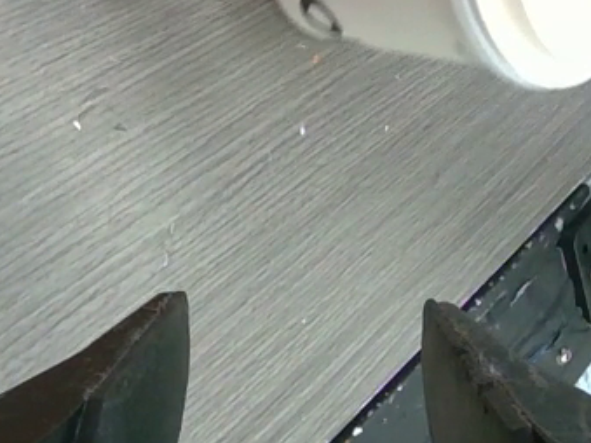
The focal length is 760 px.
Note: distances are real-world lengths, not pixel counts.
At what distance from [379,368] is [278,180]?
10.7 centimetres

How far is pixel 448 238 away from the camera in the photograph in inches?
14.71

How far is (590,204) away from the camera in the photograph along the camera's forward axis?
455 millimetres

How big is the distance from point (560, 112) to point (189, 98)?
0.252m

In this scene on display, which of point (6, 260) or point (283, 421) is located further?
point (283, 421)

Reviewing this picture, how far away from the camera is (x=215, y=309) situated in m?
0.284

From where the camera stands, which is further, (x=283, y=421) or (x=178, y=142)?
(x=283, y=421)

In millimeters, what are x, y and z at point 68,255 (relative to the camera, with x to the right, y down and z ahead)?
(-73, 11, 244)

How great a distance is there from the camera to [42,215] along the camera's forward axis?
23.7 cm

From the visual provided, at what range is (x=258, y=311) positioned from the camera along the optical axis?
0.298 metres

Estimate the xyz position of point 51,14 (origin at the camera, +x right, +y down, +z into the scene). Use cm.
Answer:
(-7.5, -6.4, 23.3)

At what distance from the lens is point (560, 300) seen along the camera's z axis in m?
0.447

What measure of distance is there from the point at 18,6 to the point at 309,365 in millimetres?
179

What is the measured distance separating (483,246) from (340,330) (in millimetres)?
108

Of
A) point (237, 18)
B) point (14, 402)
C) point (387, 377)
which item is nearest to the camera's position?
point (14, 402)

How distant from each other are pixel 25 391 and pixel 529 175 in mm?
362

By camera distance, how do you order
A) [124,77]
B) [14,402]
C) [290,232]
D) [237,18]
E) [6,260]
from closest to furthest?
[14,402]
[6,260]
[124,77]
[237,18]
[290,232]

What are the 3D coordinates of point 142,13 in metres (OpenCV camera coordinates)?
(-0.051, -0.070, 0.253)

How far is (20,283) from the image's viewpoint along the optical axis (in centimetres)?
23.5

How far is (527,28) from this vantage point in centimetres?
19.8

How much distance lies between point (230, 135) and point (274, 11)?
5.1 centimetres

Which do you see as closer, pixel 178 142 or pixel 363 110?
pixel 178 142

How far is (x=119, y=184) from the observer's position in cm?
25.4
